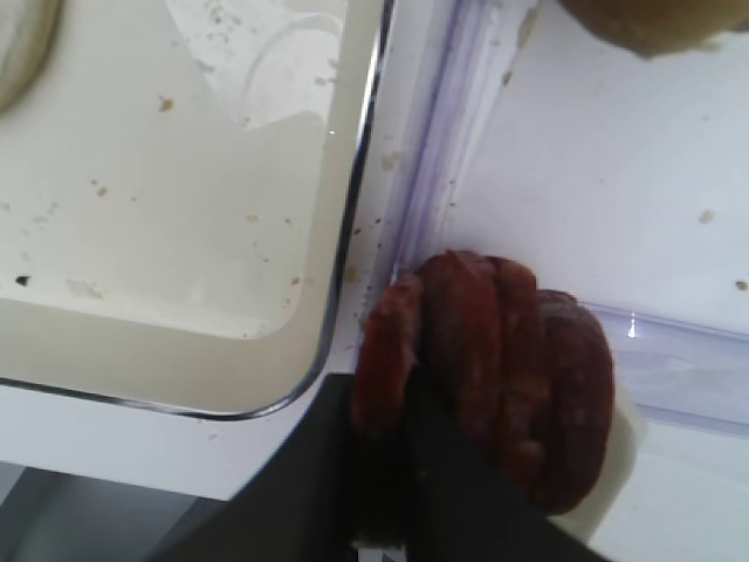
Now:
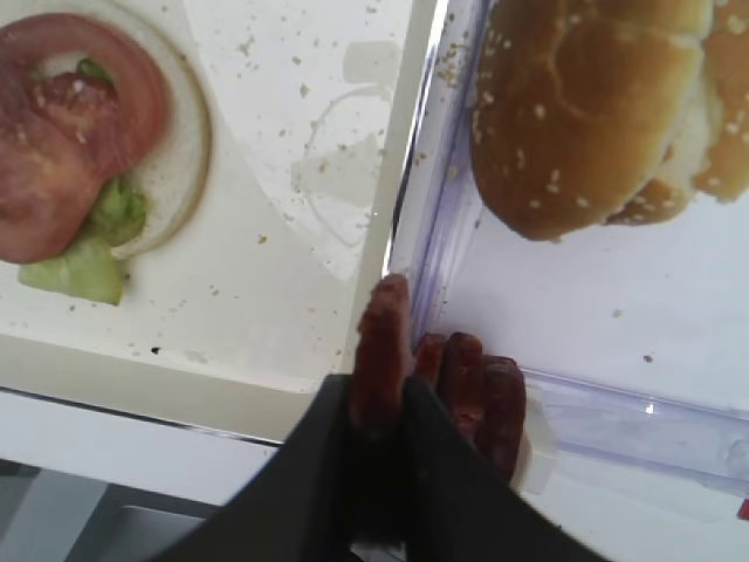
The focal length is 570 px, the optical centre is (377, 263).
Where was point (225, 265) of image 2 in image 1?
[111, 147]
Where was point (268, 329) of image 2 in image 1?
[188, 248]
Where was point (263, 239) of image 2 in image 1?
[168, 104]
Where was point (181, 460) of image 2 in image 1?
[84, 431]
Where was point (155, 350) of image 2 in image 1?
[22, 280]
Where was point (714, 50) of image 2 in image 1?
out of view
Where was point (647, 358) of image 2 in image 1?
[740, 285]
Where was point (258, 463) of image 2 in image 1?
[190, 432]
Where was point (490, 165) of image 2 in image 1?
out of view
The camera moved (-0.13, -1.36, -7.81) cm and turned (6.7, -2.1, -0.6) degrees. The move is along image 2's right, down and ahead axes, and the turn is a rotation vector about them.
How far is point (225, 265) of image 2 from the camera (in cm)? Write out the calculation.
Same point in image 1: (111, 147)
Lens distortion: small
With the camera's turn undone = (111, 147) rotated by (-6.7, 2.1, 0.6) degrees = (141, 214)
Disparity in x = 141 - 225 = -84 px
Pixels from centre = 141 - 377 = -236 px
Depth = (focal length * move right - pixels from centre * move ahead) / disparity = (570 * (-0.13) - (-236) * (-7.81)) / (-84) = (-74.1 - 1843.16) / (-84) = -1917.26 / (-84) = 22.8 cm
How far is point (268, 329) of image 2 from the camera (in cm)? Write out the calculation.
Same point in image 1: (188, 248)
Lens distortion: small
With the camera's turn undone = (188, 248) rotated by (-6.7, 2.1, 0.6) degrees = (210, 313)
Disparity in x = 210 - 268 = -58 px
Pixels from centre = 210 - 377 = -167 px
Depth = (focal length * move right - pixels from centre * move ahead) / disparity = (570 * (-0.13) - (-167) * (-7.81)) / (-58) = (-74.1 - 1304.27) / (-58) = -1378.37 / (-58) = 23.8 cm
